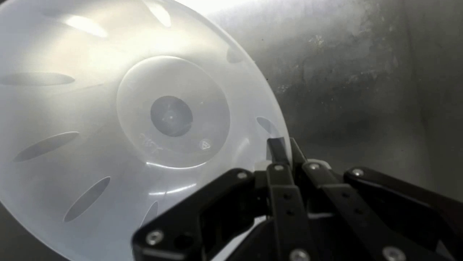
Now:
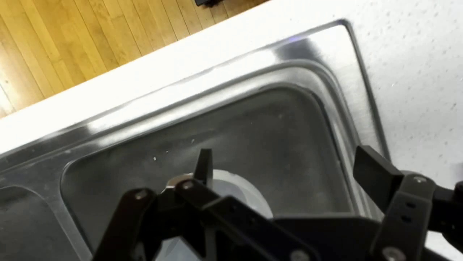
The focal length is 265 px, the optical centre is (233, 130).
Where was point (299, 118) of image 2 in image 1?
out of view
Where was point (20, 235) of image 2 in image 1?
out of view
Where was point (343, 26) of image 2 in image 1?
out of view
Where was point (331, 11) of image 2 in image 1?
out of view
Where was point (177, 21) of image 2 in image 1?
out of view
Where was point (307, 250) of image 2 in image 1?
on the gripper
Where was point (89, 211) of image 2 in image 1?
out of view
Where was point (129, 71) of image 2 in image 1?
out of view
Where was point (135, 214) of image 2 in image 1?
on the gripper
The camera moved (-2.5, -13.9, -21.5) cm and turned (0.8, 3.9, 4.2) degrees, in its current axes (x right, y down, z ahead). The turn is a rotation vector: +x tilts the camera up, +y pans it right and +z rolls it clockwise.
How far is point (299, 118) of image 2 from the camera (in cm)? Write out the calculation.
Same point in image 1: out of view, so can't triangulate
Depth ≈ 30.1 cm
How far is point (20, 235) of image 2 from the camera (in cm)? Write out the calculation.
Same point in image 1: out of view, so can't triangulate
Depth ≈ 32.1 cm
